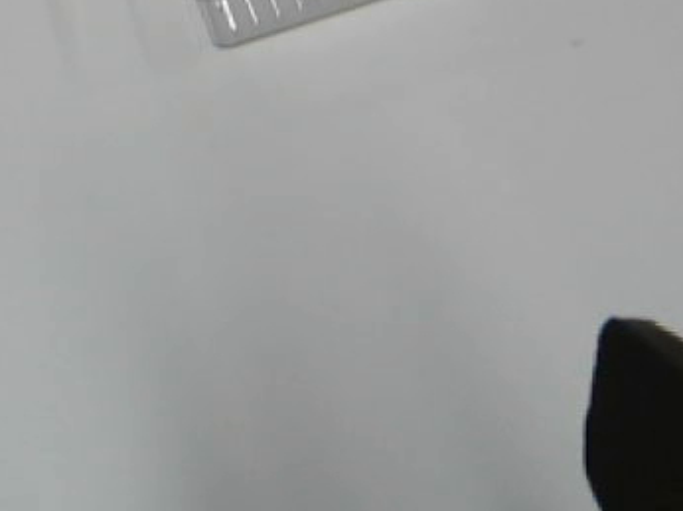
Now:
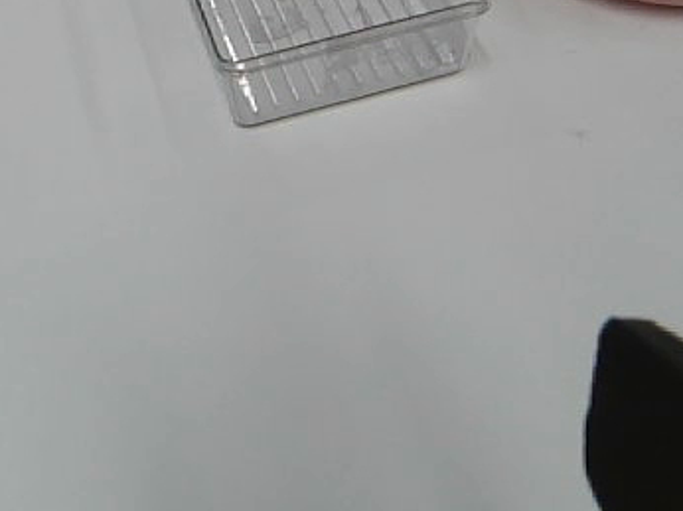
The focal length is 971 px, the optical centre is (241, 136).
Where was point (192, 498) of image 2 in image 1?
[188, 451]
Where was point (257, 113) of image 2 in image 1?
[236, 32]
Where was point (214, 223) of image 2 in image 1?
[196, 157]
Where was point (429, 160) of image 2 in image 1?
[419, 78]
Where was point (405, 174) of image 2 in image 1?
[395, 94]
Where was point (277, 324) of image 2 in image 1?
[266, 265]
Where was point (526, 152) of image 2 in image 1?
[521, 65]
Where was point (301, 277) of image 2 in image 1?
[289, 213]
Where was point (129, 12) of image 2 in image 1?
out of view
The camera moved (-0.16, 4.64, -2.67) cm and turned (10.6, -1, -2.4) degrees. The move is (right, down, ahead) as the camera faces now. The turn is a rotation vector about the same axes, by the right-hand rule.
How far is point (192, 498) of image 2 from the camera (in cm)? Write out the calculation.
In image 1: (188, 451)
Lens distortion: small
With the camera's turn undone = (188, 451) rotated by (-10.6, 1, 2.4) degrees = (183, 662)
Shift in y = 662 - 498 = 164 px
Pixels from centre = 662 - 136 = 526 px
Depth = (focal length * move down - pixels from centre * move ahead) / shift = (971 * 4.64 - 526 * (-2.67)) / 164 = (4505.44 - (-1404.42)) / 164 = 5909.86 / 164 = 36.0 cm
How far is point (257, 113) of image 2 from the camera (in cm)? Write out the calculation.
In image 1: (236, 32)
Lens distortion: small
With the camera's turn undone = (236, 32) rotated by (-10.6, 1, 2.4) degrees = (254, 212)
Shift in y = 212 - 113 = 99 px
Pixels from centre = 212 - 136 = 76 px
Depth = (focal length * move down - pixels from centre * move ahead) / shift = (971 * 4.64 - 76 * (-2.67)) / 99 = (4505.44 - (-202.92)) / 99 = 4708.36 / 99 = 47.6 cm
